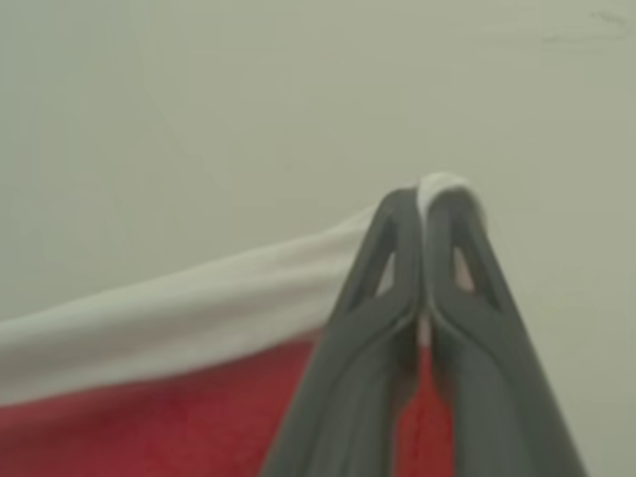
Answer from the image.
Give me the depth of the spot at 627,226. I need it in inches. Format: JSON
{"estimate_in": 15.7}
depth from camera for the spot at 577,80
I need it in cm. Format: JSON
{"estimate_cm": 40.4}
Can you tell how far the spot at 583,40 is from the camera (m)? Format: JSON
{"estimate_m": 0.401}
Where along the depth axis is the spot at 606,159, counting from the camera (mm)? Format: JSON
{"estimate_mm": 401}
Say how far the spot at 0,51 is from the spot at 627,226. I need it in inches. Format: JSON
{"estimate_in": 18.1}
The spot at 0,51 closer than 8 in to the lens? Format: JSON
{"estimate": false}
